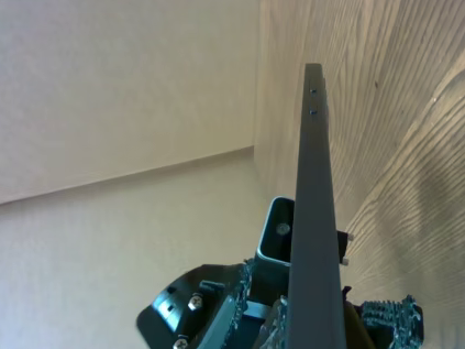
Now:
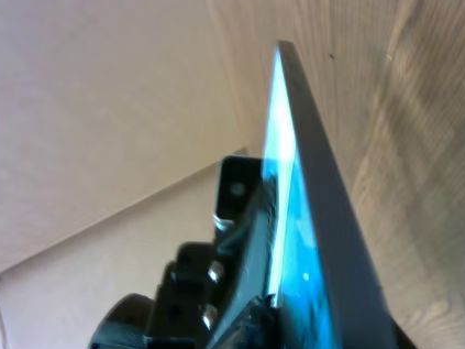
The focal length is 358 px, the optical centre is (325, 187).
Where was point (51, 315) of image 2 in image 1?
[17, 263]
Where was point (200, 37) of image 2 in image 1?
[245, 35]
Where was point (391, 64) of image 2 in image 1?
[434, 105]
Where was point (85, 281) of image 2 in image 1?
[61, 238]
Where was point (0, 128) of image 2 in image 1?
[33, 69]
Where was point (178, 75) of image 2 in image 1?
[214, 63]
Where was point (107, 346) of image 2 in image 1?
moved
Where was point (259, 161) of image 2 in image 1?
moved
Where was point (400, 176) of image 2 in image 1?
[411, 207]
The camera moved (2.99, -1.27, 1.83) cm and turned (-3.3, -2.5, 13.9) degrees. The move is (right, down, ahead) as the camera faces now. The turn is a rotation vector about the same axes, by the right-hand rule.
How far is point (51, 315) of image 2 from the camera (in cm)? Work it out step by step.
Match in image 1: (17, 263)
Lens distortion: small
Without the rotation = (17, 263) rotated by (3.3, 2.5, -13.9) degrees = (71, 306)
Disparity in x = 71 - 51 = 20 px
Pixels from centre = 71 - 325 = -254 px
Depth = (focal length * move right - pixels from centre * move ahead) / disparity = (358 * 2.99 - (-254) * 1.83) / 20 = (1070.42 - (-464.82)) / 20 = 1535.24 / 20 = 76.8 cm
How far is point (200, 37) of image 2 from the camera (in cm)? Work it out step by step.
Match in image 1: (245, 35)
Lens distortion: small
Without the rotation = (245, 35) rotated by (3.3, 2.5, -13.9) degrees = (222, 34)
Disparity in x = 222 - 200 = 22 px
Pixels from centre = 222 - 325 = -103 px
Depth = (focal length * move right - pixels from centre * move ahead) / disparity = (358 * 2.99 - (-103) * 1.83) / 22 = (1070.42 - (-188.49)) / 22 = 1258.91 / 22 = 57.2 cm
